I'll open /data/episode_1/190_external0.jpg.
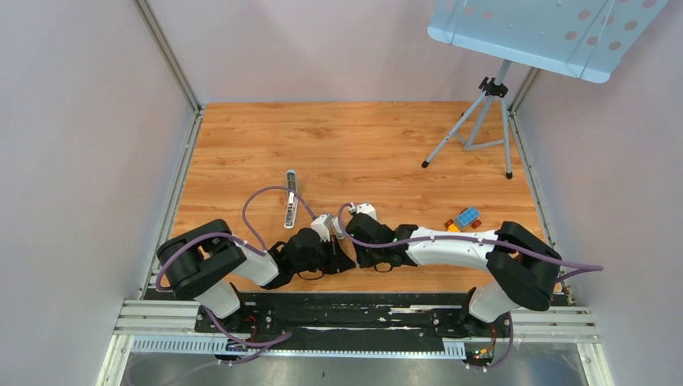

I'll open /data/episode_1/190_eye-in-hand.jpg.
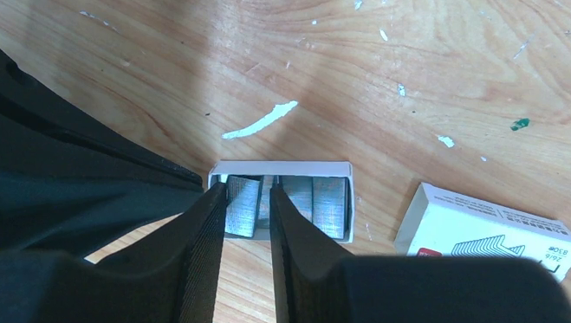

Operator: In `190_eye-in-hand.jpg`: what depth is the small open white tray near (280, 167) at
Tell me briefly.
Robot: Depth: 148 mm.
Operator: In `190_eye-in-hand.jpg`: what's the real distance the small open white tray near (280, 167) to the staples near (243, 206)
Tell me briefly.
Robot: 22 mm or so.
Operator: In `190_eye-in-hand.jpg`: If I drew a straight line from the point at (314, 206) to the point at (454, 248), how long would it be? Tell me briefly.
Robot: ~53 mm
